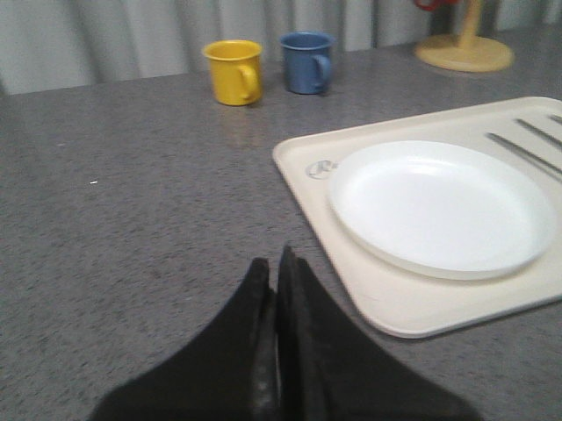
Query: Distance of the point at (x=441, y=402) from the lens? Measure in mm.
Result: 58
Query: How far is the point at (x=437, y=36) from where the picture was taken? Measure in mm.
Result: 772
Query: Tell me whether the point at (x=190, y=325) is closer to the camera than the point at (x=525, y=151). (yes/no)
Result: Yes.
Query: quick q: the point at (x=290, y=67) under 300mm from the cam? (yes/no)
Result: No.
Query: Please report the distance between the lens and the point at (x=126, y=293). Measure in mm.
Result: 325
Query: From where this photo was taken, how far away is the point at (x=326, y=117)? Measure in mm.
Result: 552
